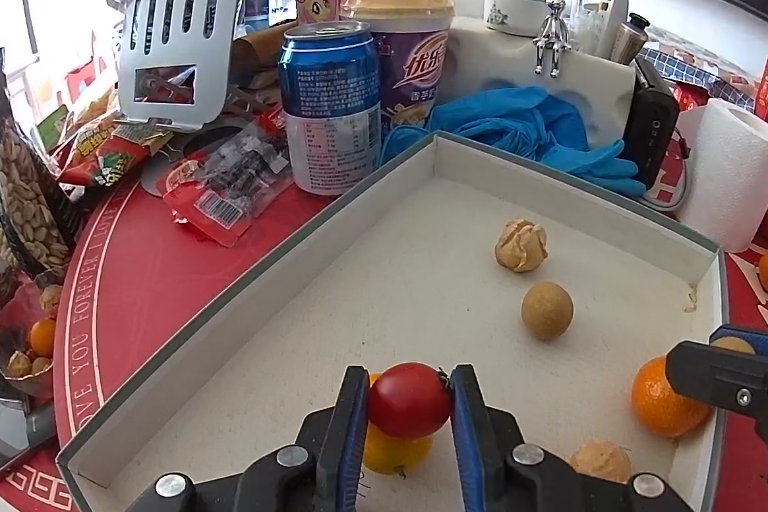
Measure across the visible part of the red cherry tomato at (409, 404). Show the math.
Actual size ≈ 2.2 cm
Endpoints: (404, 439), (415, 363)
Apparent size = √((415 − 404)² + (439 − 363)²) = 77 px
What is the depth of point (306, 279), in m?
0.203
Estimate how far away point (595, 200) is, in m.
0.228
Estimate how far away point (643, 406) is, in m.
0.138
